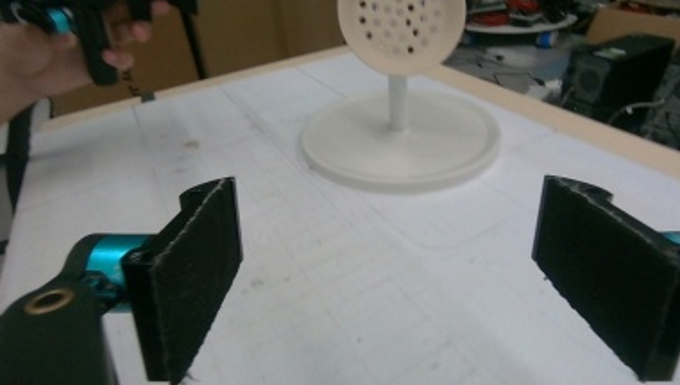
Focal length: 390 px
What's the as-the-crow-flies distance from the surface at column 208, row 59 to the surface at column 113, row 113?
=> I'd say 57.8 in.
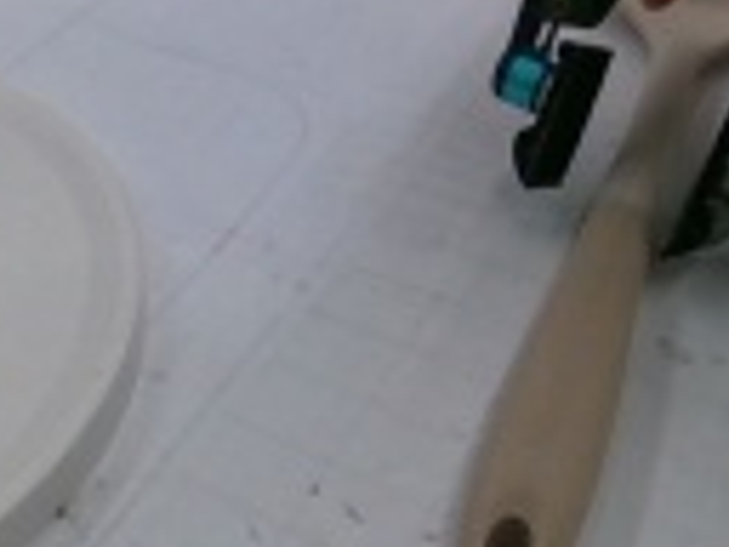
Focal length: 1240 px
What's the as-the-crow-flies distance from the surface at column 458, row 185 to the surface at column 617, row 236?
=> I'd say 2.2 in.
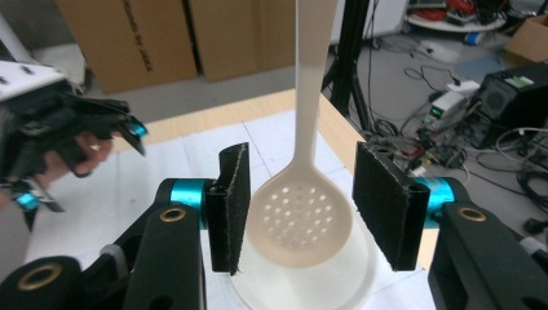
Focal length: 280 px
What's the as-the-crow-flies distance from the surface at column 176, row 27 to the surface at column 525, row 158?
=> I'd say 80.6 in.
